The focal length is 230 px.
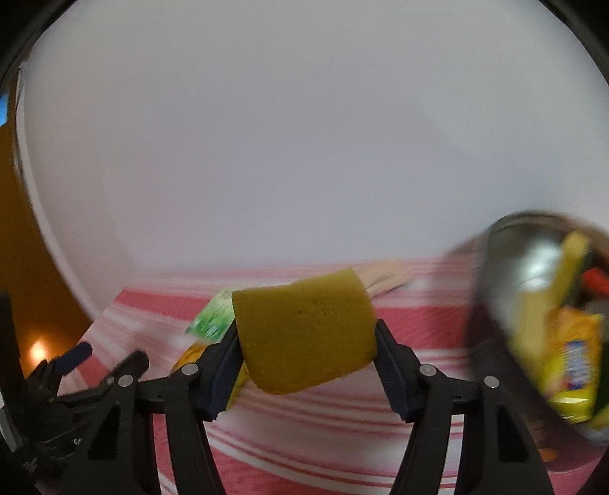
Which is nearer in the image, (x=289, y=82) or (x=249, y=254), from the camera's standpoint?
(x=289, y=82)

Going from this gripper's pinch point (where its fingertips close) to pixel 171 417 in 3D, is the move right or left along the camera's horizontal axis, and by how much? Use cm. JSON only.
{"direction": "left", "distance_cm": 4.1}

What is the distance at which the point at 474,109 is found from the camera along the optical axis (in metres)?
0.173

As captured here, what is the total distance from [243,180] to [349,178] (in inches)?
5.73

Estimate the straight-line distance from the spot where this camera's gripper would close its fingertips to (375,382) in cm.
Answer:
9.0

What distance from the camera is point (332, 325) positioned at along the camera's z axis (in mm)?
105

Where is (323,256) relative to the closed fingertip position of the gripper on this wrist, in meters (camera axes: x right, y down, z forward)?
(0.023, -0.044, 0.213)

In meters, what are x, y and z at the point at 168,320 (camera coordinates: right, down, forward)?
(-0.212, 0.089, 0.310)

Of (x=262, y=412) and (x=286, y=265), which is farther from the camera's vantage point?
(x=286, y=265)

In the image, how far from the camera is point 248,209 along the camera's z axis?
13.09 inches

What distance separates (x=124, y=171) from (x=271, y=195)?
34.8 centimetres

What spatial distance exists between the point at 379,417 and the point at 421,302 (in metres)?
0.129

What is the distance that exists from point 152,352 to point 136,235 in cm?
33.7

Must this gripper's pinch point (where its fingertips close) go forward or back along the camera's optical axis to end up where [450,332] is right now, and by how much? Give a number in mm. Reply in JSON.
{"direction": "forward", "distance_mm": 52}

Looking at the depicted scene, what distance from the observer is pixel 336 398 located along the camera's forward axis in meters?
0.164

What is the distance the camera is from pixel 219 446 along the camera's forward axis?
0.141 metres

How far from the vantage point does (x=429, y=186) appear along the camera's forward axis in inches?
9.66

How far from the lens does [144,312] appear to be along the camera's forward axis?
348mm

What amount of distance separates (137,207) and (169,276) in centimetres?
16.9

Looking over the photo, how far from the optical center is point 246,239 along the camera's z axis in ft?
1.200

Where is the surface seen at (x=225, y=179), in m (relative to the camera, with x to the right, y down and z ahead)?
(-0.118, -0.119, 0.314)

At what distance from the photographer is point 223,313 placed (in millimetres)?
246

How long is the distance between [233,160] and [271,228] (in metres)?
0.113

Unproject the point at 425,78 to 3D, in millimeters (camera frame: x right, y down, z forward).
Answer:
(127, -196, 172)

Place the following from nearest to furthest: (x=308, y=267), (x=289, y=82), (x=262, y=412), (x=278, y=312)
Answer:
(x=278, y=312), (x=262, y=412), (x=289, y=82), (x=308, y=267)

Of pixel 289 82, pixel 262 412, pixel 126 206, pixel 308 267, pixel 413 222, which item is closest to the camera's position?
pixel 262 412
